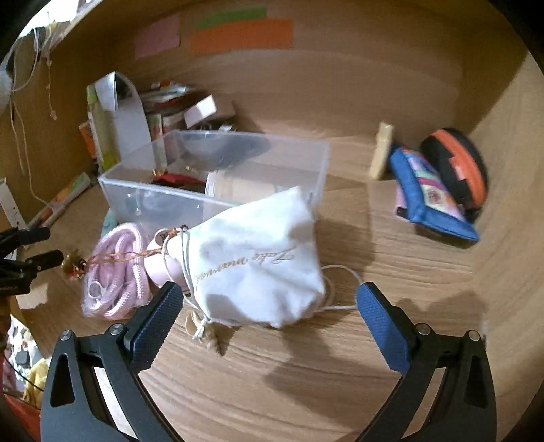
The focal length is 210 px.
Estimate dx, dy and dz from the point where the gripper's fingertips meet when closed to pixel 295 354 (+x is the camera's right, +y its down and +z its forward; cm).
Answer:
(2.0, 6.2, 0.8)

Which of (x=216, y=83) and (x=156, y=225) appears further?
(x=216, y=83)

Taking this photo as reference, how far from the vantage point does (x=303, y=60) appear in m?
0.28

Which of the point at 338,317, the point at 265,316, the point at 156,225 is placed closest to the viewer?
the point at 265,316

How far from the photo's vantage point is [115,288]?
145mm

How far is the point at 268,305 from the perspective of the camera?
0.379ft

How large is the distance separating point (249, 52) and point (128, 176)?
0.979 ft

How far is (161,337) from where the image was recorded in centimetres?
7.6

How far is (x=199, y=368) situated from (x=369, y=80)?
441 mm

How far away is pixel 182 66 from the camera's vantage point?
323mm

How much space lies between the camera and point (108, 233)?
0.20 meters

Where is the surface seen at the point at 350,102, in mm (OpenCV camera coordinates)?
(143, -216, 301)

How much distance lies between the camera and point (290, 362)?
5.24 inches

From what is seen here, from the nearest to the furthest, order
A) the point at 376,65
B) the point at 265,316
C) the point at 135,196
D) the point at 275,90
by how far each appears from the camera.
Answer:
the point at 265,316
the point at 135,196
the point at 376,65
the point at 275,90

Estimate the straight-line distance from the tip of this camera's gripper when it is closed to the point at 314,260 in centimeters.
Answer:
3.2

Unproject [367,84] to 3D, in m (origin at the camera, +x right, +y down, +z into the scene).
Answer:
(0.169, -0.241, 0.269)

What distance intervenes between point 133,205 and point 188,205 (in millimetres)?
90

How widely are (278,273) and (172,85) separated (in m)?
0.41

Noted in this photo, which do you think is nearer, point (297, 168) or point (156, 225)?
point (156, 225)

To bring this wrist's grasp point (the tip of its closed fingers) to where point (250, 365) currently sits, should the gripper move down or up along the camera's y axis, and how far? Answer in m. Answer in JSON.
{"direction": "down", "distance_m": 0.068}

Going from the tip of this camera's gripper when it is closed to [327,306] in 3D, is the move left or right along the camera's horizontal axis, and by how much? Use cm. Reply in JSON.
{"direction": "right", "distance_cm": 5.0}

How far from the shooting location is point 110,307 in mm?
132

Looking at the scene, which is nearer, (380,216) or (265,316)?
(265,316)

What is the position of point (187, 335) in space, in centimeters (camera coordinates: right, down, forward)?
(-6.7, 9.1, 14.6)

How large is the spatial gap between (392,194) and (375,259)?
154 mm

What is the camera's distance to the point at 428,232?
0.773 feet

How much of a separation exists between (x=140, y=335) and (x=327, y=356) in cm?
13.4
